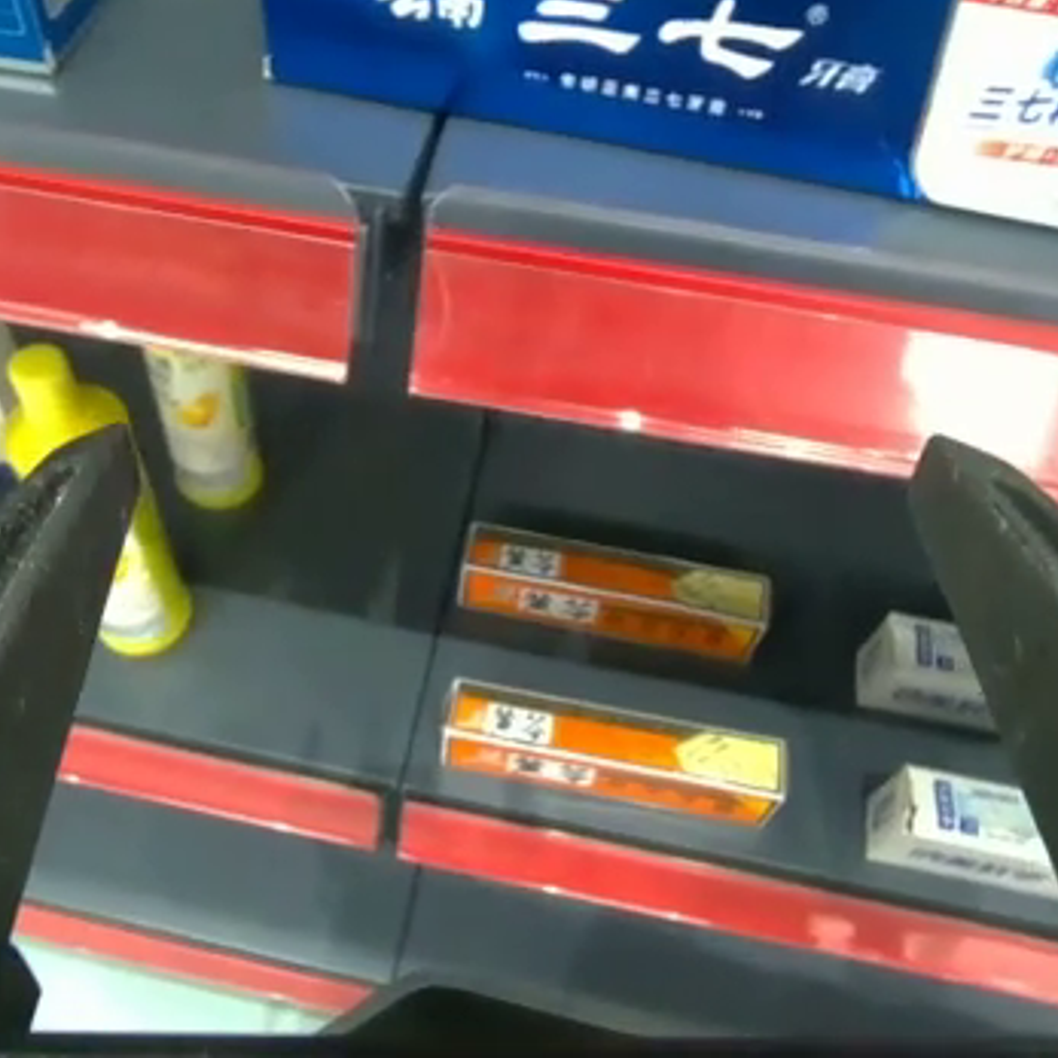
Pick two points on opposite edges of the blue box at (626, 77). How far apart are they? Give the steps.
Real span ≈ 15.7 cm
Edge pixels: (275, 77), (934, 77)
Span in the image = 934 − 275 = 659 px
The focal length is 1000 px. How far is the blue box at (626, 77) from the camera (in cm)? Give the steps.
Distance = focal length × real span / span in the image = 1000 × 15.7 / 659 = 23.8 cm
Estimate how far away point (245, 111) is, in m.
0.25
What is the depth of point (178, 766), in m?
0.59
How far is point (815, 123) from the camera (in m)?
0.23
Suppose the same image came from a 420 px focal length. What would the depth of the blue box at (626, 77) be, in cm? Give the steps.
Distance = focal length × real span / span in the image = 420 × 15.7 / 659 = 10.0 cm
